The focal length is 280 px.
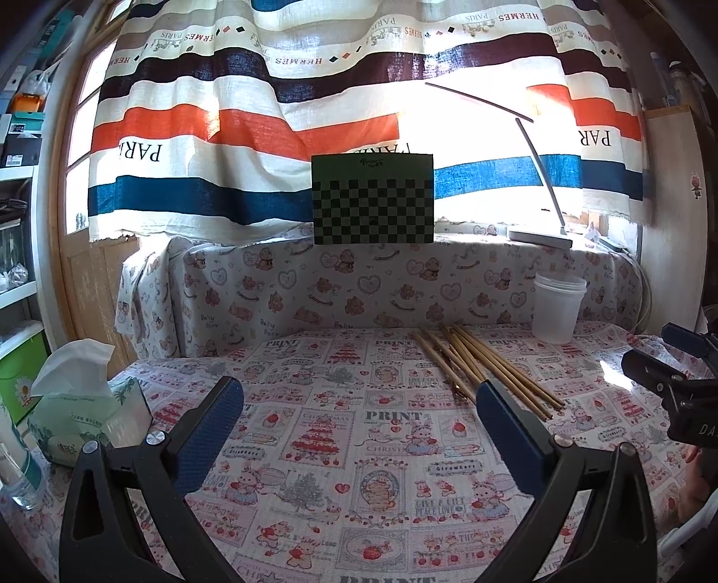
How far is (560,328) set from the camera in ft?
1.148

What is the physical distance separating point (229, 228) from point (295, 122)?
216 millimetres

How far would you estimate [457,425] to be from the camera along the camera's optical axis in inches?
8.86

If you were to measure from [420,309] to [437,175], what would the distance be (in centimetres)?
27.4

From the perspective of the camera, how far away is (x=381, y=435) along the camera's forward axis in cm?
22.2

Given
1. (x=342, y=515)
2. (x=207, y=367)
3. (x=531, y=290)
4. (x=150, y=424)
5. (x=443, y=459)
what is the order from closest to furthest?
(x=342, y=515) < (x=443, y=459) < (x=150, y=424) < (x=207, y=367) < (x=531, y=290)

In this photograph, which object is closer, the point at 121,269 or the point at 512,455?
the point at 512,455

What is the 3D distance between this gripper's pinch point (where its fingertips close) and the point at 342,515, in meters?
0.110

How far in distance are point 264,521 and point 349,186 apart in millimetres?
387

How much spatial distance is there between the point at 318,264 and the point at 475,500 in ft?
1.214

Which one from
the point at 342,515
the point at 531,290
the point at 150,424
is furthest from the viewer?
the point at 531,290

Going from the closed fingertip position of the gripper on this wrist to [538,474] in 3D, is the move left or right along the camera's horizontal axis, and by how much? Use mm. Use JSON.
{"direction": "right", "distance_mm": 50}

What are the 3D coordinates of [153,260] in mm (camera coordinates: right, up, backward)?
(-382, 74, -410)

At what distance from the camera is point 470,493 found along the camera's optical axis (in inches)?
5.92

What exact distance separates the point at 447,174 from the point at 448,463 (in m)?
0.495

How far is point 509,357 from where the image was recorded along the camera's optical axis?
1.115 ft

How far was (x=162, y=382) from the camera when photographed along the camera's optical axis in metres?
0.294

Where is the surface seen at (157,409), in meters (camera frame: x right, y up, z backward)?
(-0.231, -0.126, -0.238)

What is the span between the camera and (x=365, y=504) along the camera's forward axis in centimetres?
15.2

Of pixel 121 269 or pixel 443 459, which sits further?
pixel 121 269

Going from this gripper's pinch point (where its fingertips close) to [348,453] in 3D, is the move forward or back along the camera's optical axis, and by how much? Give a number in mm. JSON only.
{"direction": "forward", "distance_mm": 71}

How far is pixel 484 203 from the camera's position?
49.4cm

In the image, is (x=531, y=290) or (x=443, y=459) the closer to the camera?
(x=443, y=459)

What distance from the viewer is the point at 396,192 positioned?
36.3 centimetres

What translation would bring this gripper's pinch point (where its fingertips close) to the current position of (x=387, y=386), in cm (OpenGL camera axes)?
(3.3, -6.2, -16.4)

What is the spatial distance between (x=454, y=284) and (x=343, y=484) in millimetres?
345

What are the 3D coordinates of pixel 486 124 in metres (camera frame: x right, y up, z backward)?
(0.256, 0.349, -0.423)
